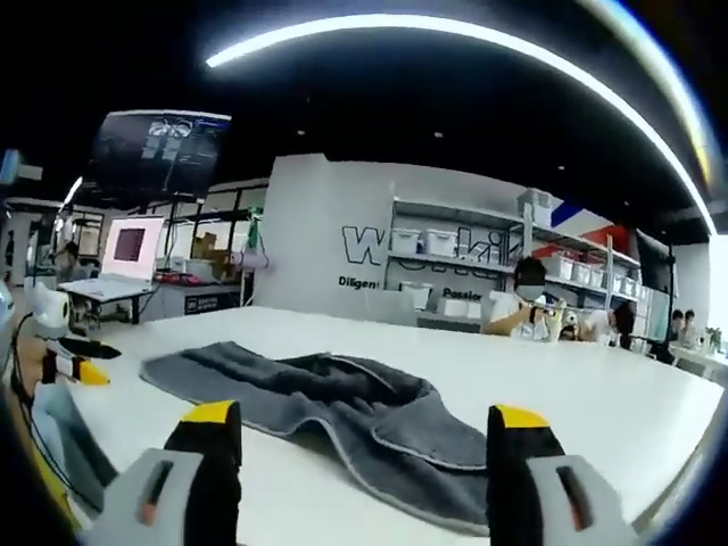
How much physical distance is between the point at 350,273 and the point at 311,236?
692mm

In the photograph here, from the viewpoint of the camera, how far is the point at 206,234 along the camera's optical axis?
2.447 metres

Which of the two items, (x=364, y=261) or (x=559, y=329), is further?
(x=364, y=261)

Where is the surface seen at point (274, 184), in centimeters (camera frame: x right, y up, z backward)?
(-121.6, 143.0, -281.3)

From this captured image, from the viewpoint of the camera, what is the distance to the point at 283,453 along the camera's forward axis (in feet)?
0.762

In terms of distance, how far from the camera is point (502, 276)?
2708 millimetres

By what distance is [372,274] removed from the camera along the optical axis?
2.884 m

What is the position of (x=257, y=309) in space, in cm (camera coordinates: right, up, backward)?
(-59.1, -10.3, -121.4)

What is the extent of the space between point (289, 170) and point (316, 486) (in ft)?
11.001

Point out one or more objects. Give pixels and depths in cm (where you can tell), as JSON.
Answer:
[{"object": "table", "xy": [592, 398]}, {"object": "towel", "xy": [341, 415], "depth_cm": 31.7}]

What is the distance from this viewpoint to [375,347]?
0.777m

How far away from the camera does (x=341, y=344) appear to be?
0.768 meters

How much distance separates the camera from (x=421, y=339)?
94.8 cm

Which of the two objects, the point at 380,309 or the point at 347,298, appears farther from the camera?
the point at 347,298

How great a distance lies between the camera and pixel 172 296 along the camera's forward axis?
1.753 m

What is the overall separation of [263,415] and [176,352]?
0.315m

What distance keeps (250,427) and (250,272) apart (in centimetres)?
285.8

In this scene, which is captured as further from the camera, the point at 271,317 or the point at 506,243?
the point at 506,243
